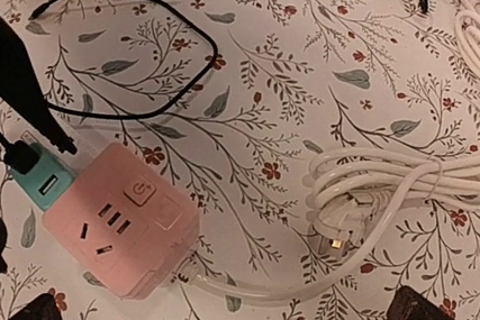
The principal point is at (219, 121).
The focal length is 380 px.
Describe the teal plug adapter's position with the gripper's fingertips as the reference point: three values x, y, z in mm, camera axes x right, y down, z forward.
(-97, -19, 99)
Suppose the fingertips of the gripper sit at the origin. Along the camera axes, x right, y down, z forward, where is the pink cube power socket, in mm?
(-47, -1, 79)
